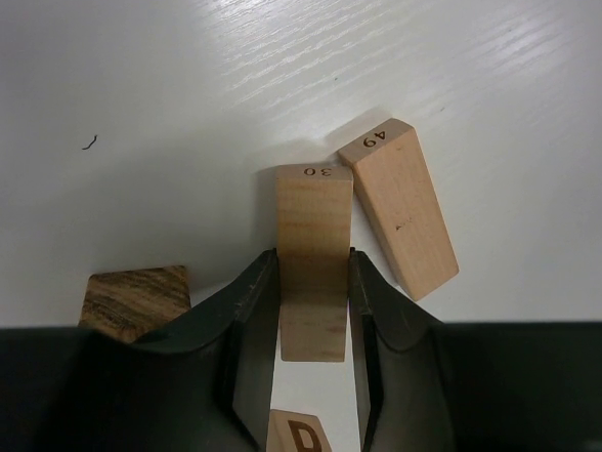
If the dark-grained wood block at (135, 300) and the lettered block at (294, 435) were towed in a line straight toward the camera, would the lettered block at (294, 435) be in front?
no

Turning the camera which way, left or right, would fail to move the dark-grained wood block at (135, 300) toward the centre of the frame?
right

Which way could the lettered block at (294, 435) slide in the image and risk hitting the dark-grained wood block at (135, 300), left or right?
left

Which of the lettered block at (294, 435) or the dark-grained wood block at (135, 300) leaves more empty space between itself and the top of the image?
the lettered block

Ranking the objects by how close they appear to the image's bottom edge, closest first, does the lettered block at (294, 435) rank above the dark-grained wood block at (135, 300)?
yes

